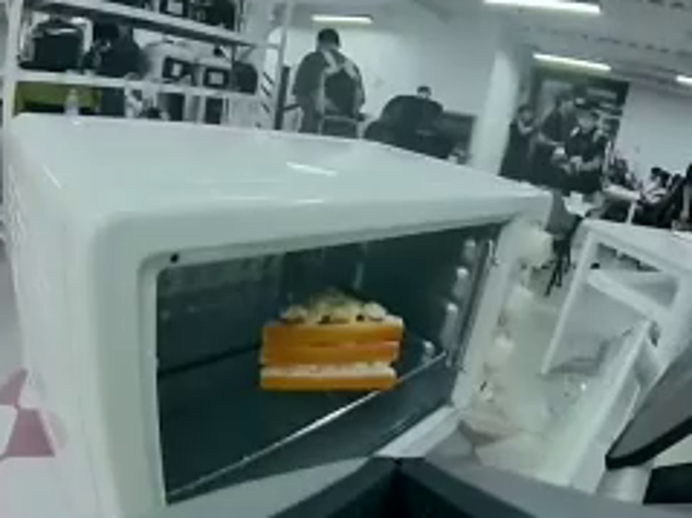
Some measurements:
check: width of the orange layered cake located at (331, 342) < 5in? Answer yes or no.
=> yes
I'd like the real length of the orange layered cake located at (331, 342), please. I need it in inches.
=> around 4.3in
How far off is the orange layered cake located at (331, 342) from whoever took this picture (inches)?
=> around 12.9in
